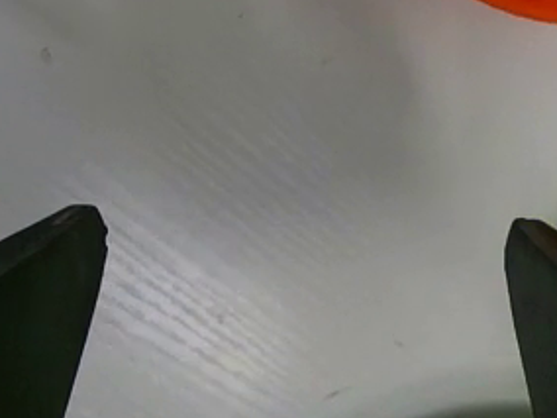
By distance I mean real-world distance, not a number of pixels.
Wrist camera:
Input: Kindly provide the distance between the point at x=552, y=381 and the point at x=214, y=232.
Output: ~10.6 centimeters
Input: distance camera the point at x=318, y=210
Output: ~20.8 centimeters
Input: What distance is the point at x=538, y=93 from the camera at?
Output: ~20.3 centimeters
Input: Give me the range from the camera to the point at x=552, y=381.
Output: ~11.9 centimeters
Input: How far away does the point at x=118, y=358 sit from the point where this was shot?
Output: ~22.0 centimeters
